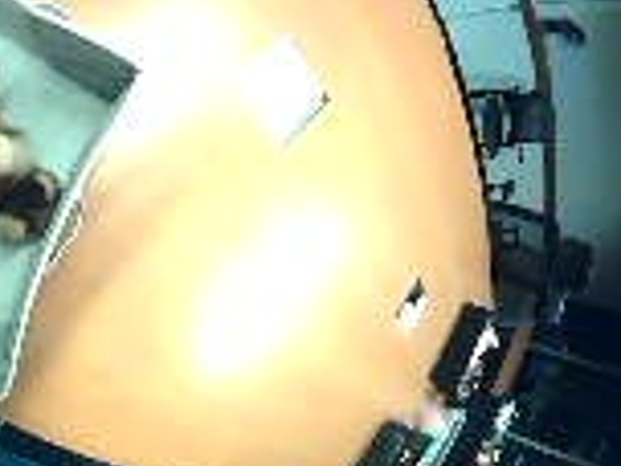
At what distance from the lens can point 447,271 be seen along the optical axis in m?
1.15

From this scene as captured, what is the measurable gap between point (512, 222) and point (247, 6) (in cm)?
338.7

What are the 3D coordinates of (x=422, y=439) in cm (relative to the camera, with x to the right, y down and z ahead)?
(49.5, 87.5, 113.3)

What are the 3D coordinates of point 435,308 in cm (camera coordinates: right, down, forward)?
(48.1, 29.0, 113.3)

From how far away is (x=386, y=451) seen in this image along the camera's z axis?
99.3cm

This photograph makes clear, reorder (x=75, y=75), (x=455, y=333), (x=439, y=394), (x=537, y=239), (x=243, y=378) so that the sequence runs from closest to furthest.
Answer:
1. (x=75, y=75)
2. (x=243, y=378)
3. (x=455, y=333)
4. (x=439, y=394)
5. (x=537, y=239)

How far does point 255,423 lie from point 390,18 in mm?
1021

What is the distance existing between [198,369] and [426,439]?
1.18 meters

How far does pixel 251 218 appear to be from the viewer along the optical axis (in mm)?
509

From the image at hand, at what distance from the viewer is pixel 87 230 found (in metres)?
0.34

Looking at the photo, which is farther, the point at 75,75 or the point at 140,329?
the point at 140,329

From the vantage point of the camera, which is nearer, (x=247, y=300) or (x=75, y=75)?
(x=75, y=75)

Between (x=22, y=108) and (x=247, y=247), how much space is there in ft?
1.27

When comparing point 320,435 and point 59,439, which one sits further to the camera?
point 320,435

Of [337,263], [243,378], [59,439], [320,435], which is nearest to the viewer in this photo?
[59,439]

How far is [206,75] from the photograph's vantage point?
1.331ft

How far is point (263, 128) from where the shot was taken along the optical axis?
1.613ft

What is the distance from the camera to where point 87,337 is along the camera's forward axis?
13.94 inches

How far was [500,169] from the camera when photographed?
114.67 inches

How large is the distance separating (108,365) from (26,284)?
8.25 inches

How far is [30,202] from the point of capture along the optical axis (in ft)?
0.78

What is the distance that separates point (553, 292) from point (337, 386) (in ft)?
6.26

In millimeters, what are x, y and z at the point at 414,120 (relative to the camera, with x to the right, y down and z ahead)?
(294, -307, 806)
